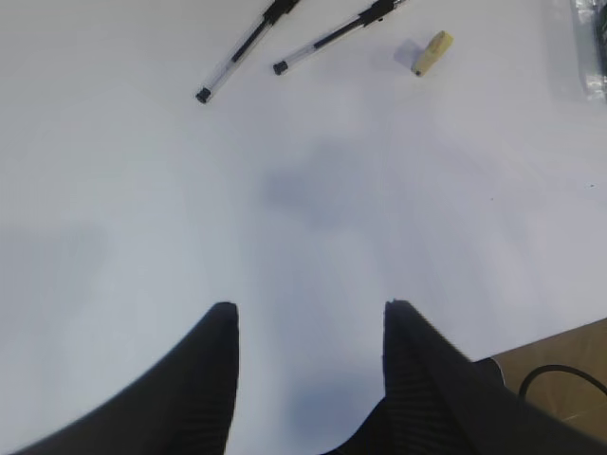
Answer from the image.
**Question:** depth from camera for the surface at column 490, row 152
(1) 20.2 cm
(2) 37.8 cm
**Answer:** (2) 37.8 cm

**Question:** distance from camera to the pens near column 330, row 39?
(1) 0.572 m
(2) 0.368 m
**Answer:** (2) 0.368 m

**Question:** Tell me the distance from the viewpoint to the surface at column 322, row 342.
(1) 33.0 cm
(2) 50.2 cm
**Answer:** (1) 33.0 cm

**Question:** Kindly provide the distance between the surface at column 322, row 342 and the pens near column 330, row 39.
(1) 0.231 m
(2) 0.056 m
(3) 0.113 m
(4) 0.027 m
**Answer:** (1) 0.231 m

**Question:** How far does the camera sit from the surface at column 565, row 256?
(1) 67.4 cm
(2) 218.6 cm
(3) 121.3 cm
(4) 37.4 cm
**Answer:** (4) 37.4 cm

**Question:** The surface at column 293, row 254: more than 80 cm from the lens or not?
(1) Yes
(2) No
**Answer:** (2) No

